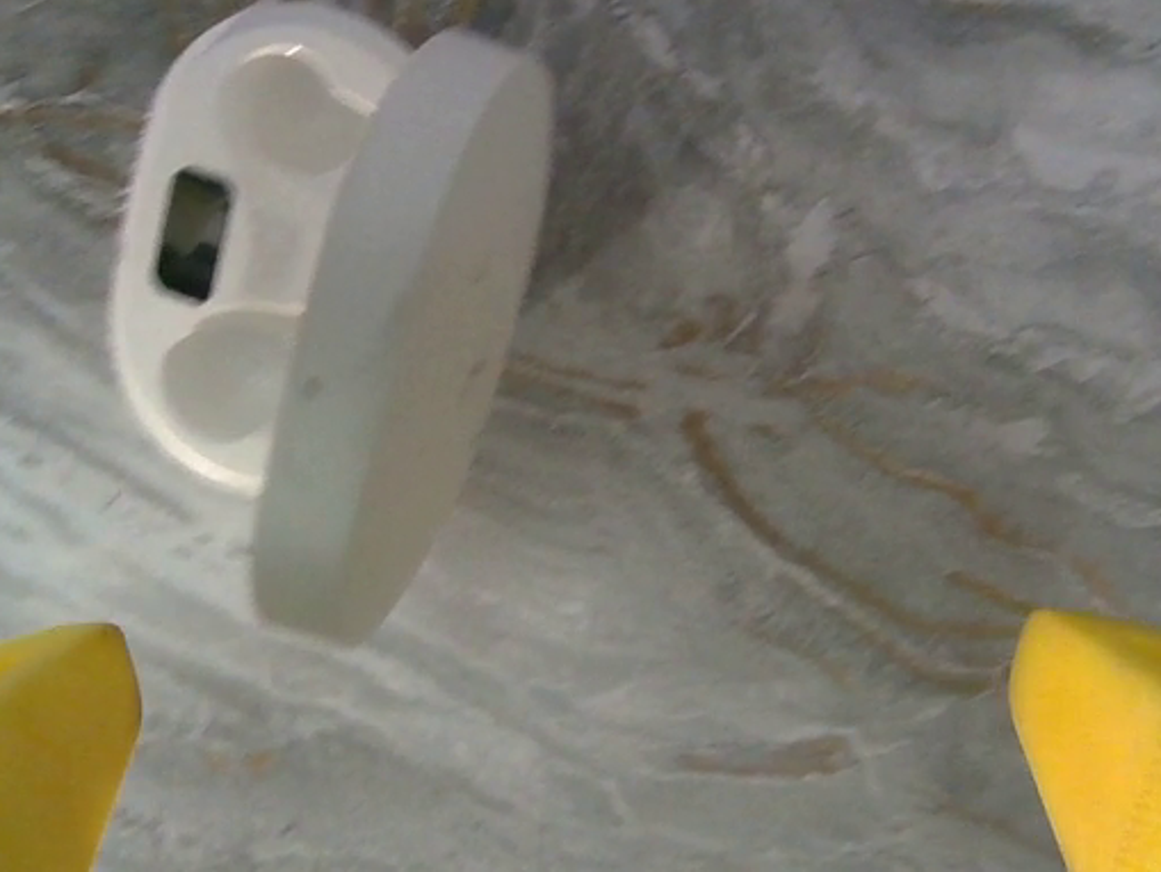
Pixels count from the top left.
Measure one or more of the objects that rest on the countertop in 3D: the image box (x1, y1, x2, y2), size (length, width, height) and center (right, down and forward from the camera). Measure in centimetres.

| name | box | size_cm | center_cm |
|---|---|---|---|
| white earbud charging case | [109, 5, 552, 641] | [5.6, 5.1, 5.4] | [-3.1, -1.6, 9.3] |

